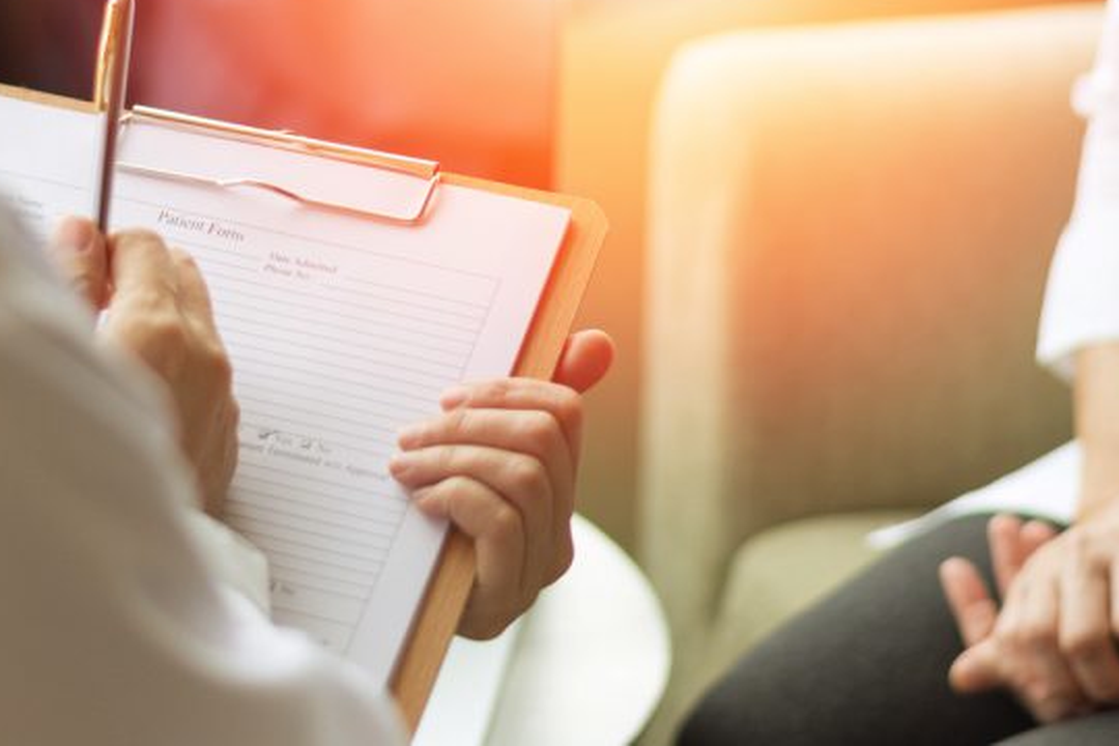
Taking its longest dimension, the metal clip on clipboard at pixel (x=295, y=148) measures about 0.114 metres.
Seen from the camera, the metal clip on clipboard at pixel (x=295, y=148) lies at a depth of 0.898 metres.
